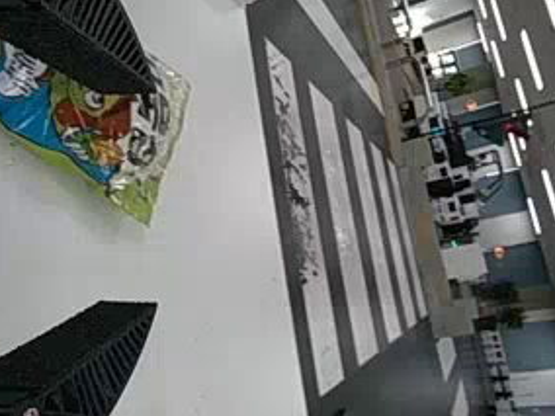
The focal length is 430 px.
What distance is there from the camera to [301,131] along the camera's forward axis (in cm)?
302.6

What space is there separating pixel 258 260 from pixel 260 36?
2.49 m

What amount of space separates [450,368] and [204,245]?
731.7 cm

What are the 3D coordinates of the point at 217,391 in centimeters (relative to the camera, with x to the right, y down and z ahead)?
(-5.9, 18.4, 43.4)

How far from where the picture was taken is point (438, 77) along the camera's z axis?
12.75 metres

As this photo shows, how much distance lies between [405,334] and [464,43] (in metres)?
10.82

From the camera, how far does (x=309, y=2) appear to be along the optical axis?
4030 mm

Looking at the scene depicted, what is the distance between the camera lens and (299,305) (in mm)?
2370

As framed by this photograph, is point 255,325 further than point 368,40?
No

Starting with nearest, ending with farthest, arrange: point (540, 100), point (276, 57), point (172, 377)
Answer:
point (172, 377) < point (276, 57) < point (540, 100)

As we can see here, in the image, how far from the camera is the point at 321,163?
3.26 meters

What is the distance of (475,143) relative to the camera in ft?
38.09

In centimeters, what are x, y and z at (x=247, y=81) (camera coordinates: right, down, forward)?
(-4.6, -19.7, 65.6)

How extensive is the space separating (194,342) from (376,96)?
6.29 meters

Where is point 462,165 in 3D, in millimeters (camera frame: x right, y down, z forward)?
(4222, -982, 9393)

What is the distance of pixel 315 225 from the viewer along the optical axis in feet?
9.36

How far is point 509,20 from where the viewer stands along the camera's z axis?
28.599ft

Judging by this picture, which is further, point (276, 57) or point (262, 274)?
point (276, 57)

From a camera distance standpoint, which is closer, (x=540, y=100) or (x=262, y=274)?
(x=262, y=274)

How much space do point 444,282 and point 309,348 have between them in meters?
5.63

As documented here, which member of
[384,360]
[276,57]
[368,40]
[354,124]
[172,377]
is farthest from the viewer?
[368,40]

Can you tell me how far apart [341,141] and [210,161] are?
3.50m

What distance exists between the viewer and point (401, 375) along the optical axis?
3.93 meters
